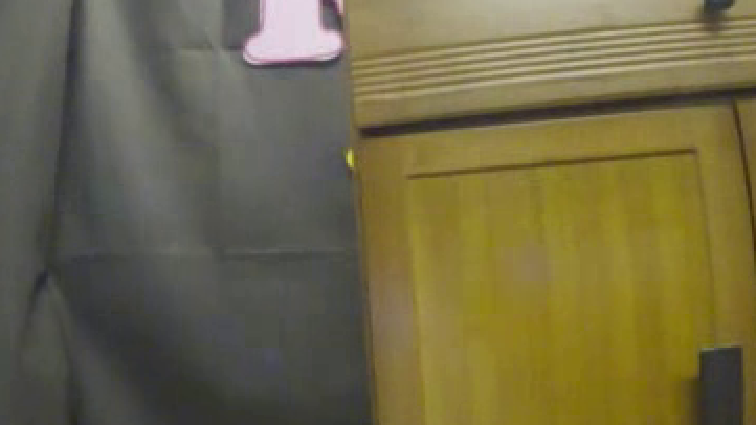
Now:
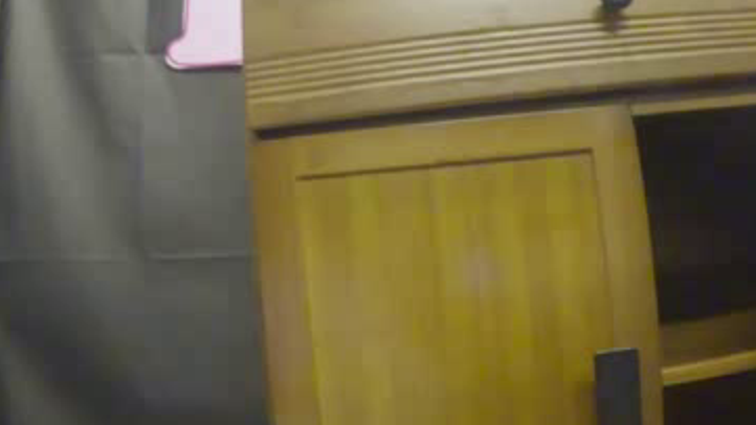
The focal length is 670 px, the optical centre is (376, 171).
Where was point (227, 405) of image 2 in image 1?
[304, 401]
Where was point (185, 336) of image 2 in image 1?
[259, 336]
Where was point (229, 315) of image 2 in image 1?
[305, 315]
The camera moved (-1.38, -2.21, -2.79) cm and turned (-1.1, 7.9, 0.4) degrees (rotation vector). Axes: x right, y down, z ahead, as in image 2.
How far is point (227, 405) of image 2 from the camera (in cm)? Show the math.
Same point in image 1: (304, 401)
Lens distortion: too large to triangulate
Depth ≈ 96.7 cm
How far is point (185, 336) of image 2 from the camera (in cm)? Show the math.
Same point in image 1: (259, 336)
Lens distortion: too large to triangulate
Depth ≈ 97.8 cm
